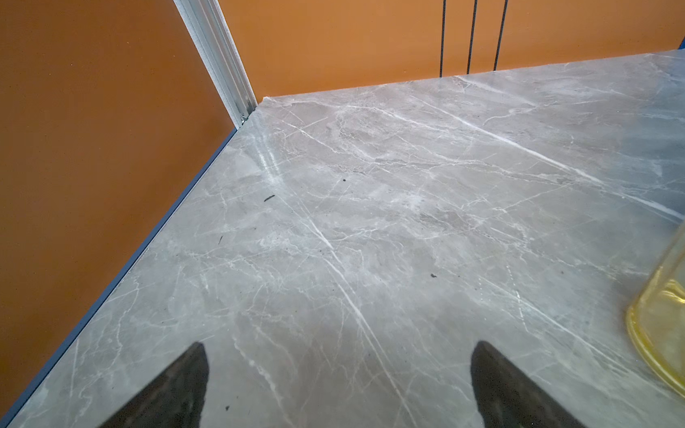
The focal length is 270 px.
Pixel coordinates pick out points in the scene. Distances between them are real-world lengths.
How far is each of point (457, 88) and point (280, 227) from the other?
28.5cm

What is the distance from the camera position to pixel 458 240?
205 millimetres

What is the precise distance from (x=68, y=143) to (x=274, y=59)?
0.295 m

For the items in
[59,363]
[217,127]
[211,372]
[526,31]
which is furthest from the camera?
[217,127]

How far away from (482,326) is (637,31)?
425 mm

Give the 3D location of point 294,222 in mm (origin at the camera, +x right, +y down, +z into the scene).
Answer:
(-45, 7, 251)

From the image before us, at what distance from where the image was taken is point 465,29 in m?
0.363

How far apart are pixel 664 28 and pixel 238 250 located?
54.3 cm

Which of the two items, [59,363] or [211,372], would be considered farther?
[59,363]

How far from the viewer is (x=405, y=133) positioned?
0.308 meters

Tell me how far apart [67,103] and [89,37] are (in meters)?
0.073

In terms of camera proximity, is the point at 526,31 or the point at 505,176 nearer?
the point at 505,176

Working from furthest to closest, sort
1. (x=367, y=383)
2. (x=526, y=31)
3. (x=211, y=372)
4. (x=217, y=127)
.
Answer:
(x=217, y=127), (x=526, y=31), (x=211, y=372), (x=367, y=383)

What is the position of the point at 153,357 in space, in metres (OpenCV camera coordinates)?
(-0.131, 0.093, 0.193)

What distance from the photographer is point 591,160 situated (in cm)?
22.9

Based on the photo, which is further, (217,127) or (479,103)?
(217,127)

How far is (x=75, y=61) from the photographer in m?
0.263

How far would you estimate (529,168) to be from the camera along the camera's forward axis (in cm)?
23.7

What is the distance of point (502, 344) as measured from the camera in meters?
0.156

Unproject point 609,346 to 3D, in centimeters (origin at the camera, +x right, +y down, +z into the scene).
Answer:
(13.9, 6.4, 14.6)

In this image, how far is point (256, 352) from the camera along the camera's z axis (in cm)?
18.0

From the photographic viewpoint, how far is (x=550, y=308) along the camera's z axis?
163mm

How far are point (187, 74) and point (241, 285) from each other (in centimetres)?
33.4
